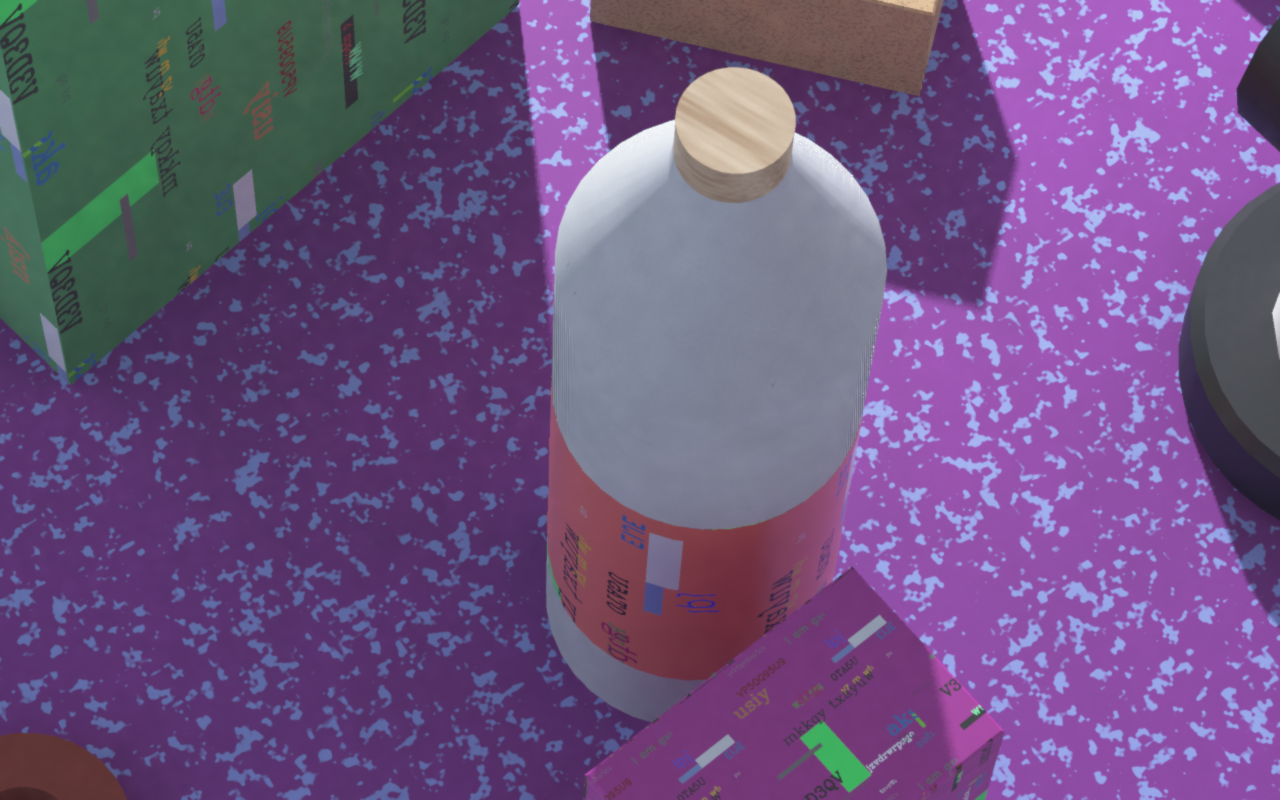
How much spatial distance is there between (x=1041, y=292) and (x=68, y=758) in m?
0.347

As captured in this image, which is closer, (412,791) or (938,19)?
(412,791)

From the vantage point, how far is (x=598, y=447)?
1.213 meters

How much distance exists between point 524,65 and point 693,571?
0.268 metres

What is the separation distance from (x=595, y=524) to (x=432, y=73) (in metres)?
0.252

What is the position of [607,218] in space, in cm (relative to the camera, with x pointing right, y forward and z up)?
(-0.8, 115.6, 4.7)

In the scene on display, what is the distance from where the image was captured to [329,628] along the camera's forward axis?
1.382 meters

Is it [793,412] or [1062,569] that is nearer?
[793,412]

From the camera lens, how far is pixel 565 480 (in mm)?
1262

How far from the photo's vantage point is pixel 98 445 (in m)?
1.406

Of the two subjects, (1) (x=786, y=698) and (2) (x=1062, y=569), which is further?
(2) (x=1062, y=569)

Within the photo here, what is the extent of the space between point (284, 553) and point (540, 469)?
0.085m

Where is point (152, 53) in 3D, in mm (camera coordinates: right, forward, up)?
(-141, 1290, 100)

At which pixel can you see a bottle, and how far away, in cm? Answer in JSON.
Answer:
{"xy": [703, 389], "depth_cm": 115.7}

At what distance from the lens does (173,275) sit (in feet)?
4.642

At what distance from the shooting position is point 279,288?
56.34 inches

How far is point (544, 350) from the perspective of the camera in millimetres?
1425

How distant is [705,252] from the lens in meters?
1.131
